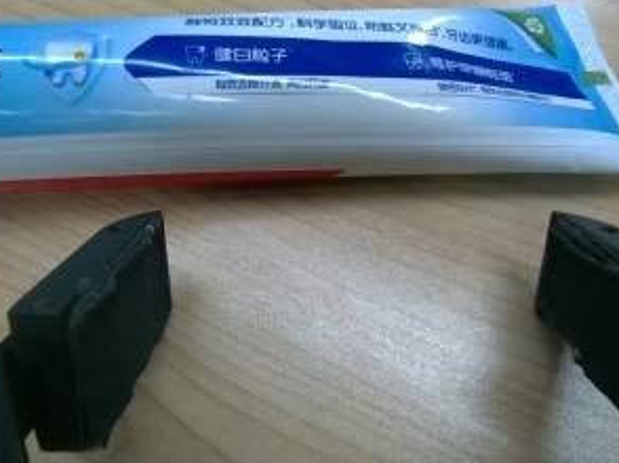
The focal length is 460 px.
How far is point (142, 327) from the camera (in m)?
0.08
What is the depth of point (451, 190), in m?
0.12
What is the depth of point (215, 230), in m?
0.11
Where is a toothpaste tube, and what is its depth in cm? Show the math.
Location: (289, 95)
Endpoints: (263, 13), (268, 177)
Span in the image = sqrt((268 - 263)^2 + (177 - 13)^2) = 164 px
Real span ≈ 3.8 cm
Distance = focal length * real span / span in the image = 460 * 3.8 / 164 = 10.7 cm
